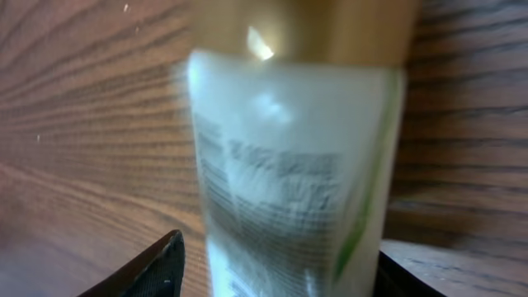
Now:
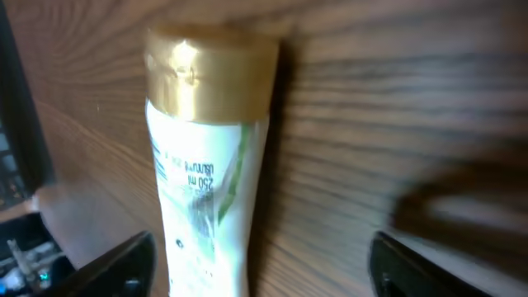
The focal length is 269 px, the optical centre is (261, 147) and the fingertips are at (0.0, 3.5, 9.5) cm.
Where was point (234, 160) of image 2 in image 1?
[373, 145]
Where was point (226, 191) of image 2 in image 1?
[355, 212]
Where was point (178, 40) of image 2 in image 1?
out of view
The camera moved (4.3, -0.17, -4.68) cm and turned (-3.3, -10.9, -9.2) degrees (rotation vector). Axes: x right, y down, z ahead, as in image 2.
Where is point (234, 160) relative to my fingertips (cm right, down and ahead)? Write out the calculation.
In image 1: (373, 145)
Lens distortion: small
With the camera's turn undone = (373, 145) rotated by (3.3, 10.9, 9.2) degrees = (439, 153)
Disparity in x = 439 - 234 = 205 px
Pixels from centre = 439 - 261 = 178 px
Depth = (focal length × move right - pixels from centre × move ahead) / disparity = (269 × 4.3 - 178 × (-4.68)) / 205 = (1156.7 - (-833.04)) / 205 = 1989.74 / 205 = 9.7 cm
Right of the camera = (x - centre x) × depth / focal length = (234 - 261) × 9.7 / 269 = -1.0 cm
Down from the camera = (y - centre y) × depth / focal length = (160 - 147) × 9.7 / 269 = 0.5 cm
From the fingertips = (right, down, depth) - fingertips = (-1.0, 0.5, 9.7) - (0.0, 3.5, 9.5) = (-1.0, -3.0, 0.2) cm
Is that point where the fingertips would close? no
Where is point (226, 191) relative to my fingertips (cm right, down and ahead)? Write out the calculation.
In image 1: (355, 212)
Lens distortion: small
With the camera's turn undone = (355, 212) rotated by (3.3, 10.9, 9.2) degrees = (403, 220)
Disparity in x = 403 - 226 = 177 px
Pixels from centre = 403 - 261 = 142 px
Depth = (focal length × move right - pixels from centre × move ahead) / disparity = (269 × 4.3 - 142 × (-4.68)) / 177 = (1156.7 - (-664.56)) / 177 = 1821.26 / 177 = 10.3 cm
Right of the camera = (x - centre x) × depth / focal length = (226 - 261) × 10.3 / 269 = -1.3 cm
Down from the camera = (y - centre y) × depth / focal length = (191 - 147) × 10.3 / 269 = 1.7 cm
From the fingertips = (right, down, depth) - fingertips = (-1.3, 1.7, 10.3) - (0.0, 3.5, 9.5) = (-1.3, -1.8, 0.8) cm
Is that point where the fingertips would close? maybe
